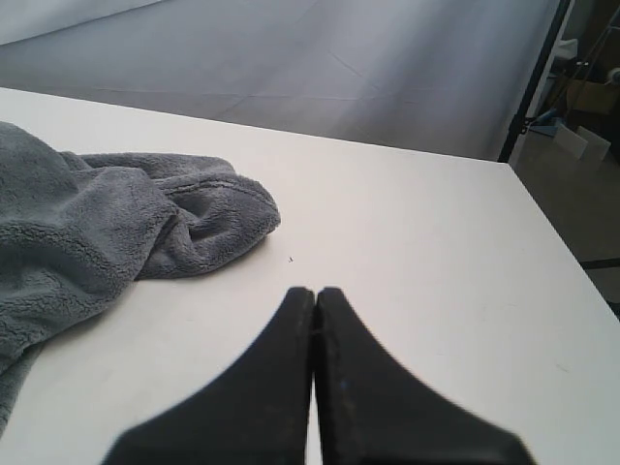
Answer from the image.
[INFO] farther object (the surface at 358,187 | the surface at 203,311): The surface at 358,187
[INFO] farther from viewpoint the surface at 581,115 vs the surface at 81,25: The surface at 581,115
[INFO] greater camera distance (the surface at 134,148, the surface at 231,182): The surface at 134,148
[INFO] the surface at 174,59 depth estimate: 107.4 centimetres
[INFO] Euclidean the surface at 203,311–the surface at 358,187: 28.4 centimetres
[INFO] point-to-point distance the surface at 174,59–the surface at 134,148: 57.3 centimetres
